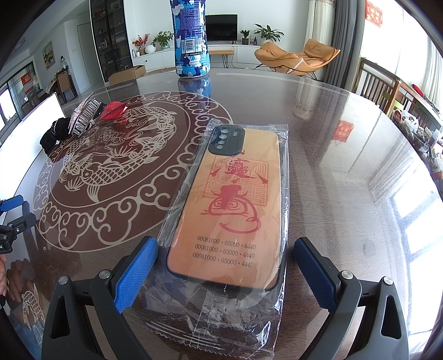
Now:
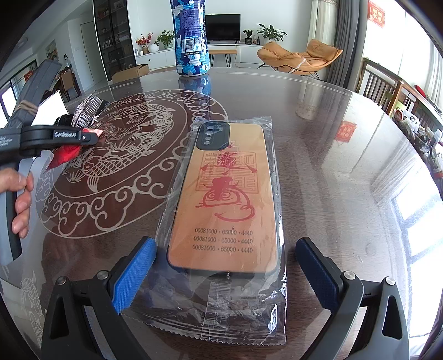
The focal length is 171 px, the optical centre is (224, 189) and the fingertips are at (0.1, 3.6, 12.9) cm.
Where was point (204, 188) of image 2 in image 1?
[212, 195]
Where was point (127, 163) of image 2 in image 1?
[129, 171]
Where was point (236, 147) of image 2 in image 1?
[249, 155]
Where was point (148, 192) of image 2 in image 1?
[154, 203]
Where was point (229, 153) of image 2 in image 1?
[241, 160]
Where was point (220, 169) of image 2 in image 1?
[230, 176]
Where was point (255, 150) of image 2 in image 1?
[268, 159]
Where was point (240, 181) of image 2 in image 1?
[249, 191]
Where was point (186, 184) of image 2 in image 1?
[193, 188]
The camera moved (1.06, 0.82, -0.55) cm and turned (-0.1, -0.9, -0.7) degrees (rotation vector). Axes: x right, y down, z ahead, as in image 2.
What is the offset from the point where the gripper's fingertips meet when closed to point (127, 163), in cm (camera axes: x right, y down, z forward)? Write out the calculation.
In image 1: (129, 171)
Lens distortion: too large to triangulate
Depth by eye: about 16.9 cm
Right of the camera: about -11.0 cm
Down from the camera: about -3.0 cm
Offset = (right, down, depth) - fingertips = (-11.0, -3.0, 16.9) - (0.1, 3.6, 12.9) = (-11.1, -6.6, 4.0) cm
Between the fingers? no
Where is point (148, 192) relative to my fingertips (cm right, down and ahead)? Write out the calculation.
In image 1: (154, 203)
Lens distortion: small
With the camera's turn undone = (154, 203) rotated by (0.1, 0.9, 0.7) degrees = (157, 202)
Shift in y = 202 - 192 = 10 px
Pixels from centre = 202 - 189 = 13 px
Depth = (focal length * move down - pixels from centre * move ahead) / shift = (171 * 0.82 - 13 * (-0.55)) / 10 = (140.22 - (-7.15)) / 10 = 147.37 / 10 = 14.7 cm
Right of the camera: about -7.0 cm
Down from the camera: about 0.2 cm
Offset = (right, down, depth) - fingertips = (-7.0, 0.2, 14.7) - (0.1, 3.6, 12.9) = (-7.1, -3.4, 1.8) cm
Between the fingers? no
